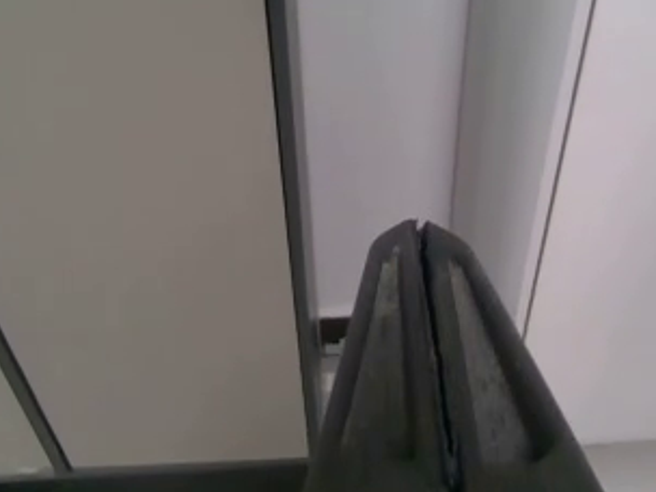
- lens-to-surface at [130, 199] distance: 44 cm
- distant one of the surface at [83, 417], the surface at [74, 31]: the surface at [83, 417]
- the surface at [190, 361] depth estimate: 54 cm
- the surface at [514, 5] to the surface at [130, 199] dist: 30 cm
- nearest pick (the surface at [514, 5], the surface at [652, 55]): the surface at [652, 55]
